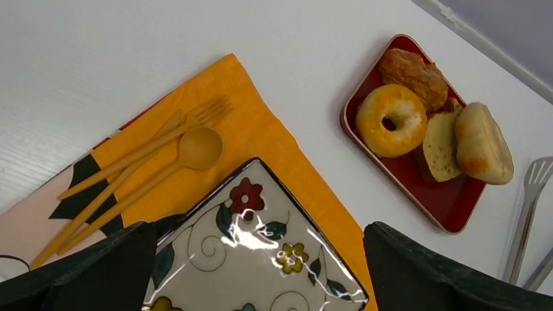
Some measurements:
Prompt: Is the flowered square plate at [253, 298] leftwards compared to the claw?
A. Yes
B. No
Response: A. Yes

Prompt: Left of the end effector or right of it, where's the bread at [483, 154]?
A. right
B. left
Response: A. right

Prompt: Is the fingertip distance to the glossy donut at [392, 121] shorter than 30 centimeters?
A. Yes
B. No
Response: B. No

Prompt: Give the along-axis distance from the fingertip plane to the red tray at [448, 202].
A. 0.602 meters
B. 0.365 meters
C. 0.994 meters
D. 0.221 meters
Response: D. 0.221 meters

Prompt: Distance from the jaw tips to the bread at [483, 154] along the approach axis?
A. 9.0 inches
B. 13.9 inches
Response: A. 9.0 inches

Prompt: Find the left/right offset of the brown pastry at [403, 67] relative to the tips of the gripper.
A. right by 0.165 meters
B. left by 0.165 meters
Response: A. right by 0.165 meters

